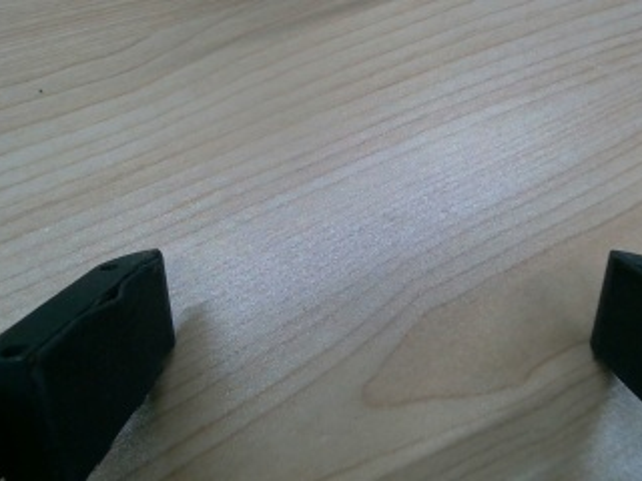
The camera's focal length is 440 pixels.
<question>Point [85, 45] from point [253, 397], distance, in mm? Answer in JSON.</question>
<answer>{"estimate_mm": 125}</answer>
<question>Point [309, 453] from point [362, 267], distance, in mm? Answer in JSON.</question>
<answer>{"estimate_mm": 43}</answer>
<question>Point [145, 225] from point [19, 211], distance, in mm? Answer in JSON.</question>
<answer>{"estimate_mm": 34}</answer>
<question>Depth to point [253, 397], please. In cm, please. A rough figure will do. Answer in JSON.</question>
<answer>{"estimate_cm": 9}</answer>
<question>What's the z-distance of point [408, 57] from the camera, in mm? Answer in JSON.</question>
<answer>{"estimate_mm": 137}</answer>
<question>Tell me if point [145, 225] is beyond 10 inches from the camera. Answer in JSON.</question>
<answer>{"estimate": false}</answer>
